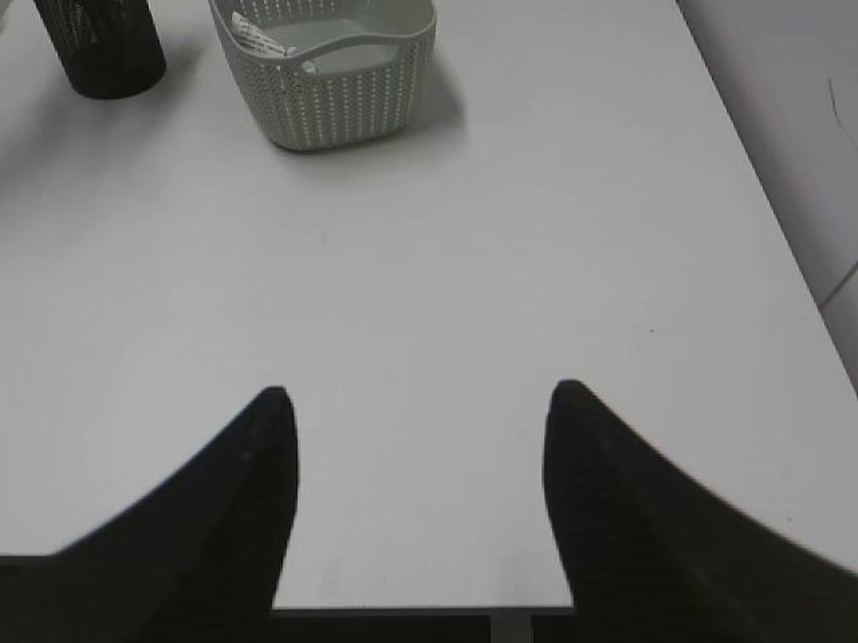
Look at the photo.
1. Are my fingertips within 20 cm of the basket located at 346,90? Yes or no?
No.
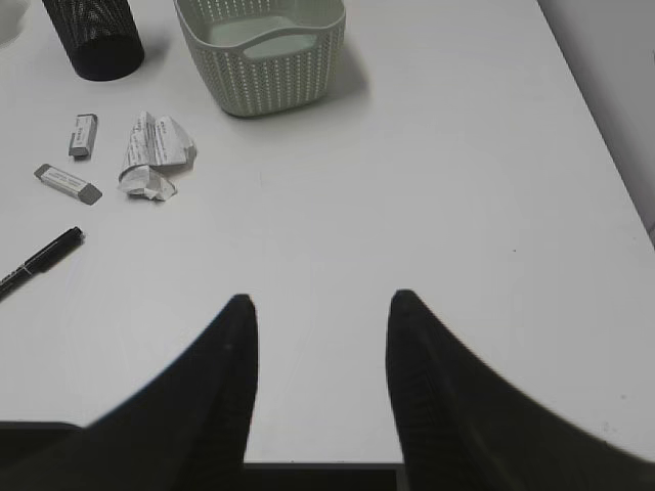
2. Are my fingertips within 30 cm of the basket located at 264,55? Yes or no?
No.
